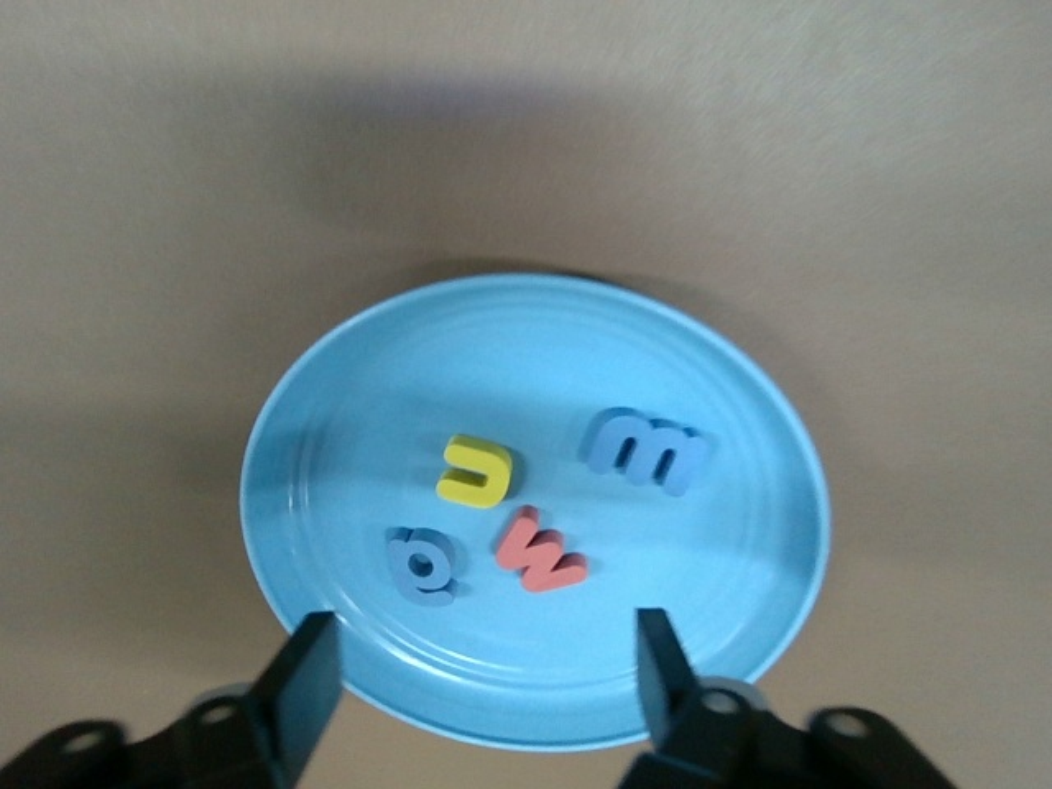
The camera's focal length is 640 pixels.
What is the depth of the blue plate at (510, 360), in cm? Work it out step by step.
Physical size ≈ 19.4 cm
Edges: (242, 512), (827, 512)
Size in the image = 827 − 242 = 585 px
Distance from the camera = focal length × physical size / size in the image = 640 × 19.4 / 585 = 21.2 cm
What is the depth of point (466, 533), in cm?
23.8
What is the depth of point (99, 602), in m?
0.280
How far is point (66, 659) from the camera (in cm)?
29.8
